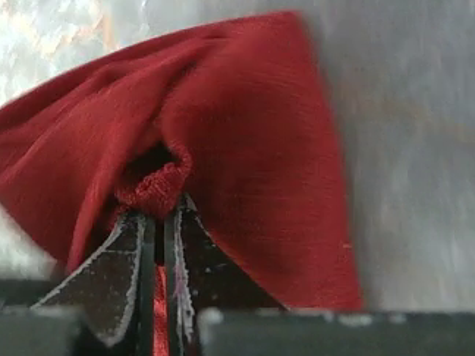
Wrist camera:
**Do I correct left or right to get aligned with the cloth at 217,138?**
Right

